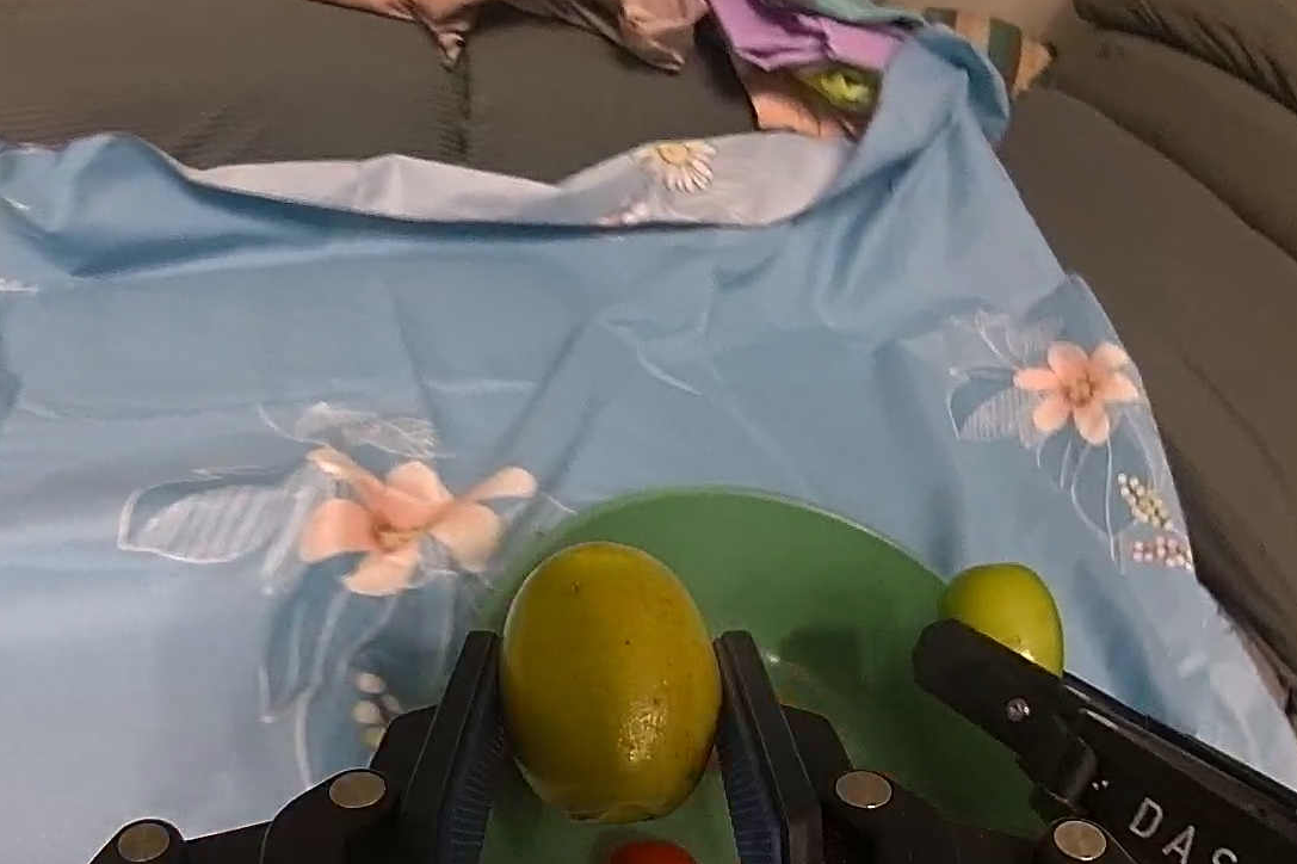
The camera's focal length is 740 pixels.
Let's figure out how wide the yellow-green mango is. In cm, please. Answer in JSON.
Answer:
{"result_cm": 3.2}
When you look at this photo, can you tell me which of the two, the green bowl or the blue floral cloth, is positioned farther away from the camera that took it? Answer in JSON.
Answer:
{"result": "blue floral cloth"}
